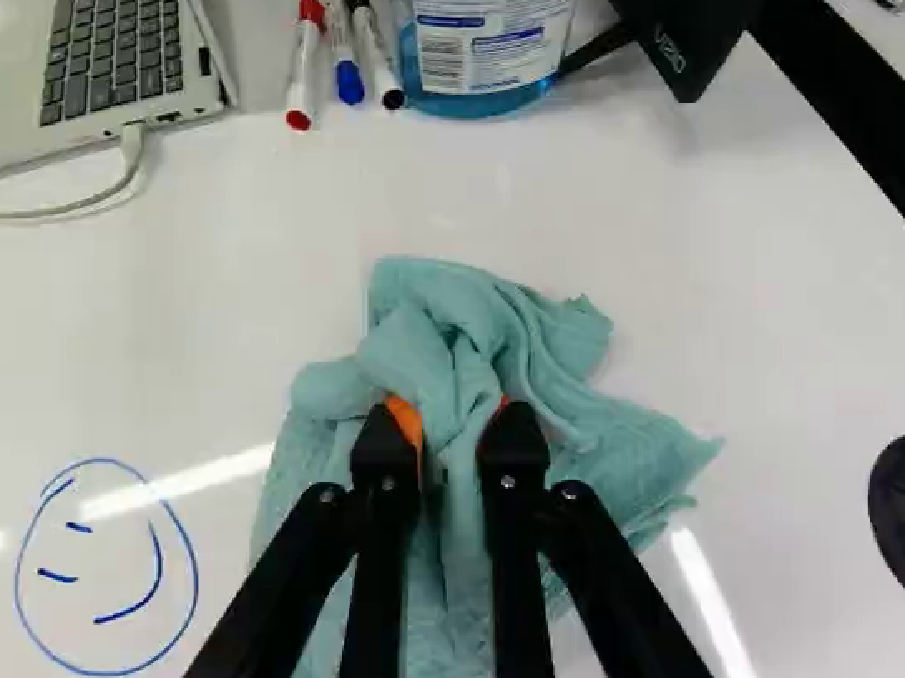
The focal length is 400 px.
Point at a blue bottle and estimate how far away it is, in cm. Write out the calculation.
Position in the image: (485, 10)
Edge pixels: (394, 14), (573, 14)
Size in pixels = 573 - 394 = 179 px
Real size ≈ 10.4 cm
Depth = focal length · real size / size in pixels = 400 · 10.4 / 179 = 23.2 cm
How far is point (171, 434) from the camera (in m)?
0.209
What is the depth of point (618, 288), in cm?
23.5
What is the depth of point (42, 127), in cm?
26.8
